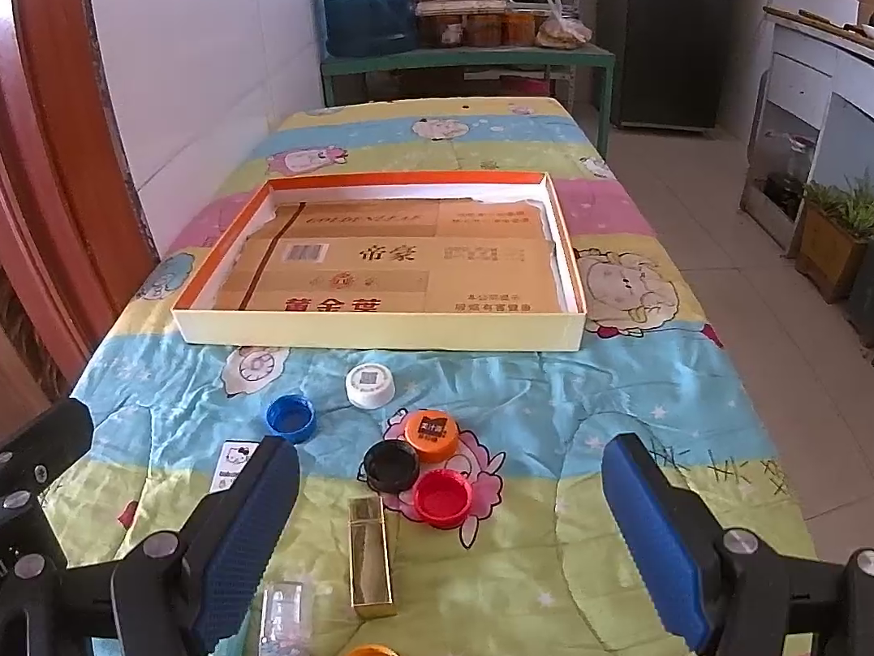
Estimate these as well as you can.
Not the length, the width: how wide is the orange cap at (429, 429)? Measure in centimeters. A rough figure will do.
Approx. 3 cm
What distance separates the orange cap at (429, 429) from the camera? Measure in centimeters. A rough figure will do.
Approx. 27 cm
